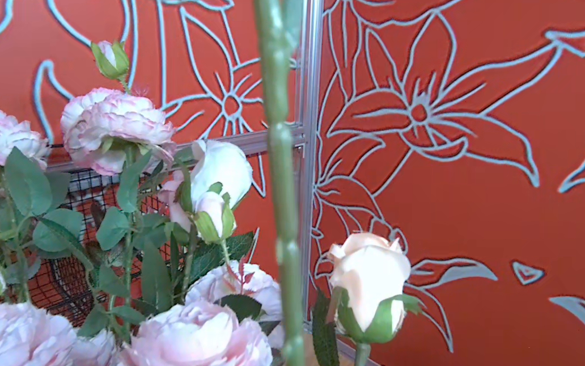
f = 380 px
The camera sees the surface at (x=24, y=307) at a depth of 21.8cm.
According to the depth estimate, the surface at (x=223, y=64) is 63.8cm from the camera.
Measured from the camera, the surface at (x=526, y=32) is 53.8cm away.
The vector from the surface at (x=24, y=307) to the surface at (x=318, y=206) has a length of 66.6cm.
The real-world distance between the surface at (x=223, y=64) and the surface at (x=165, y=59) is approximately 10.6cm.
